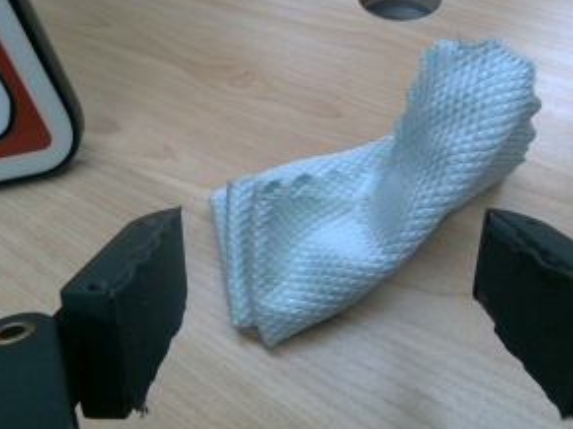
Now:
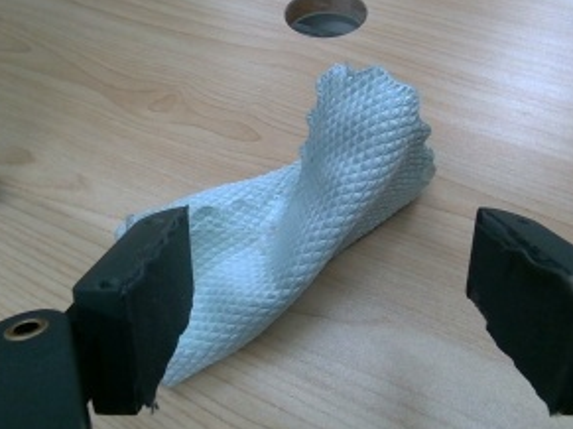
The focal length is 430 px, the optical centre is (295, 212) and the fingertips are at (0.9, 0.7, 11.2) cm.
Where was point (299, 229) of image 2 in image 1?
[404, 198]
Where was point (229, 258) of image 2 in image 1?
[326, 226]
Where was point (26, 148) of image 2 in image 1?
[112, 118]
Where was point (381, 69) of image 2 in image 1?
[497, 42]
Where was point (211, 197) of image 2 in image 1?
[302, 168]
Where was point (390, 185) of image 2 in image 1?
[494, 160]
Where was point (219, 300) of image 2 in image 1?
[323, 263]
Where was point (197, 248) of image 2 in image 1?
[299, 214]
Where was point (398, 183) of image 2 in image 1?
[497, 160]
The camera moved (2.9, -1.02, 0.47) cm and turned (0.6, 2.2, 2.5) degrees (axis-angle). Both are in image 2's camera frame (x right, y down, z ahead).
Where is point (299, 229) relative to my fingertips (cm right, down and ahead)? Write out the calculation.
Match in image 1: (404, 198)
Lens distortion: small
Without the rotation = (404, 198) rotated by (-0.6, -2.2, -2.5) degrees = (386, 198)
Shift in x = 386 - 299 = 87 px
Pixels from centre = 386 - 295 = 91 px
Depth = (focal length · move right - pixels from centre · move ahead) / shift = (430 · 2.9 - 91 · 0.47) / 87 = (1247 - 42.77) / 87 = 1204.23 / 87 = 13.8 cm
Right of the camera = (x - centre x) · depth / focal length = (299 - 295) · 13.8 / 430 = 0.1 cm
Down from the camera = (y - centre y) · depth / focal length = (229 - 212) · 13.8 / 430 = 0.5 cm
From the fingertips = (right, down, depth) - fingertips = (0.1, 0.5, 13.8) - (0.9, 0.7, 11.2) = (-0.8, -0.2, 2.6) cm
Between the fingers? no
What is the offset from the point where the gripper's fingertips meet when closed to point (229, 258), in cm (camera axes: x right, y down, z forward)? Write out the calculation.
Match in image 1: (326, 226)
Lens distortion: small
Without the rotation = (326, 226) rotated by (-0.6, -2.2, -2.5) degrees = (310, 229)
Shift in x = 310 - 229 = 81 px
Pixels from centre = 310 - 295 = 15 px
Depth = (focal length · move right - pixels from centre · move ahead) / shift = (430 · 2.9 - 15 · 0.47) / 81 = (1247 - 7.05) / 81 = 1239.95 / 81 = 15.3 cm
Right of the camera = (x - centre x) · depth / focal length = (229 - 295) · 15.3 / 430 = -2.3 cm
Down from the camera = (y - centre y) · depth / focal length = (258 - 212) · 15.3 / 430 = 1.6 cm
From the fingertips = (right, down, depth) - fingertips = (-2.3, 1.6, 15.3) - (0.9, 0.7, 11.2) = (-3.2, 0.9, 4.1) cm
Between the fingers? no
